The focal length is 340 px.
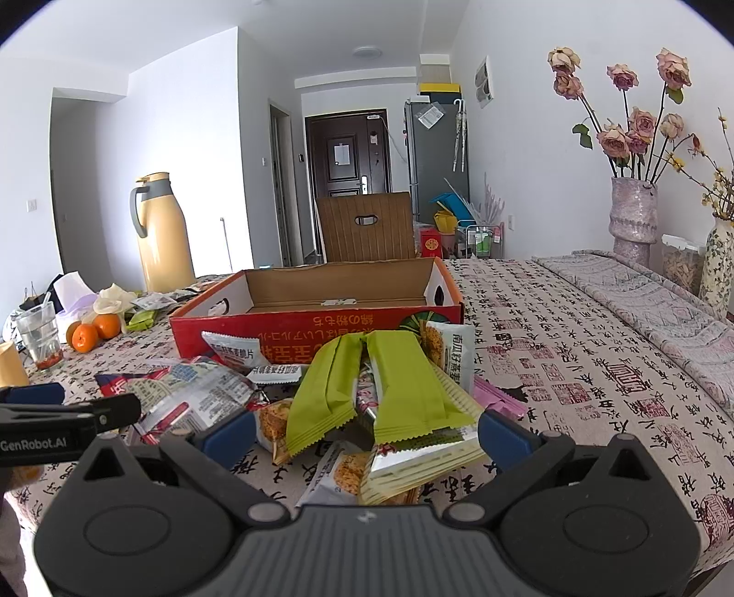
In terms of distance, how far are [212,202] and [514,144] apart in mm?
2472

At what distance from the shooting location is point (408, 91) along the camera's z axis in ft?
12.91

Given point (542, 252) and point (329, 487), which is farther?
point (542, 252)

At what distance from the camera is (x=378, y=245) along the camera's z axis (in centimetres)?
136.3

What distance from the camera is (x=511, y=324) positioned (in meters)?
0.44

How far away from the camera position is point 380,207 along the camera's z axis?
134.8 cm

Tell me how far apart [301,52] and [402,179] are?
232.0 cm

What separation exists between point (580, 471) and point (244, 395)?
22.8 cm

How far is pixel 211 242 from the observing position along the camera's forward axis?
2.82m

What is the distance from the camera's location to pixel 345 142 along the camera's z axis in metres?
4.37

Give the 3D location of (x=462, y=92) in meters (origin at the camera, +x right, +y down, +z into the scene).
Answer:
(0.896, -2.272, 2.568)

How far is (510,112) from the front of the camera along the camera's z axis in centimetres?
156.2

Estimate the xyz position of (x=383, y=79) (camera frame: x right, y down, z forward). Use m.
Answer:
(0.211, -3.422, 3.709)

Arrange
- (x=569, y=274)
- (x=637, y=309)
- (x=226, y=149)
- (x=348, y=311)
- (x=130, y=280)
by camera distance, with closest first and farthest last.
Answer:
(x=348, y=311) → (x=637, y=309) → (x=569, y=274) → (x=226, y=149) → (x=130, y=280)

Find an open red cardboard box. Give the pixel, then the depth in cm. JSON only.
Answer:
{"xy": [294, 329], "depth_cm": 33.9}

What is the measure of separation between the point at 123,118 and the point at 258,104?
1490mm

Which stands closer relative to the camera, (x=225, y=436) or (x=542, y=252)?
(x=225, y=436)

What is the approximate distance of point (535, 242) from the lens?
1.55 meters
